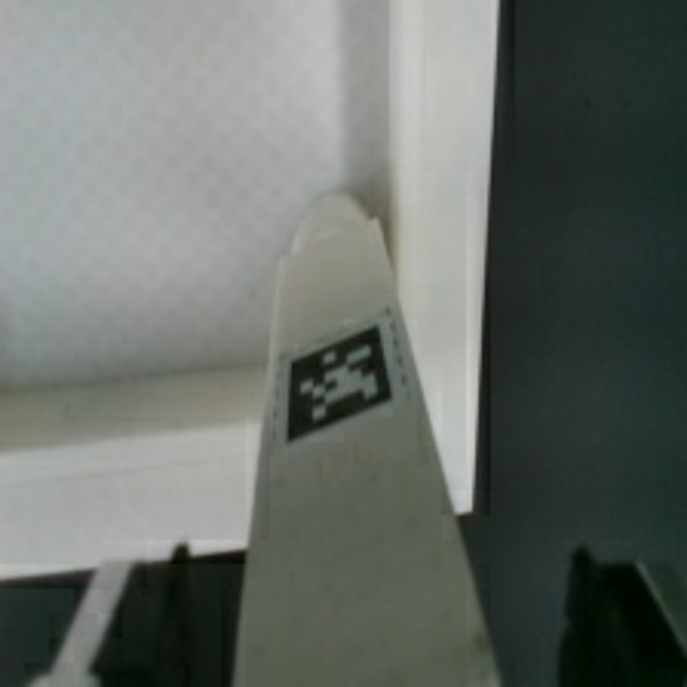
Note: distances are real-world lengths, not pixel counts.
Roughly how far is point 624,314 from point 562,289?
0.03 meters

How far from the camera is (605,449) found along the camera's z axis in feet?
0.68

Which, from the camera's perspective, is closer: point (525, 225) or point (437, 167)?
point (437, 167)

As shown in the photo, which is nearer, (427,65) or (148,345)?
(427,65)

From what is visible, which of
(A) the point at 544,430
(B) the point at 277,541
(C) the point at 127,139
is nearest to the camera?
(B) the point at 277,541

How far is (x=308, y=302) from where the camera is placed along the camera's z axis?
127mm

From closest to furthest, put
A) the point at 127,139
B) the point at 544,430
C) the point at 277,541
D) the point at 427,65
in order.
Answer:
the point at 277,541
the point at 427,65
the point at 127,139
the point at 544,430

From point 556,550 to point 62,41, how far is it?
220 millimetres

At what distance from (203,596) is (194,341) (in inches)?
2.63

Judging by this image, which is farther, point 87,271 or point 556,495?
point 556,495

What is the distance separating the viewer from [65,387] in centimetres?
17.7

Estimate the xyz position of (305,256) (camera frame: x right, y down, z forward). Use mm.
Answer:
(-13, -14, 146)

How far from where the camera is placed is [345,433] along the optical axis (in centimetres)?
9.1

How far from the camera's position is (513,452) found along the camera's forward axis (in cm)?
20.2

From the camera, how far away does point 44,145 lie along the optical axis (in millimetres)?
160

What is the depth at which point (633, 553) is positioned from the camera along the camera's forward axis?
8.65 inches

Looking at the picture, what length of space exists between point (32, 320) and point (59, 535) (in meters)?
0.04

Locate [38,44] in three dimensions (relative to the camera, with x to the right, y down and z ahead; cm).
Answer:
(-9.8, -5.2, 15.3)

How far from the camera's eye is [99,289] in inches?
6.77

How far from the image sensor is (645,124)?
0.576 feet

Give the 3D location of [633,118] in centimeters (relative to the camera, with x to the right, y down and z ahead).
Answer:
(10.2, -4.5, 17.5)

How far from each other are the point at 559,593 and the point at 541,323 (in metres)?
0.08
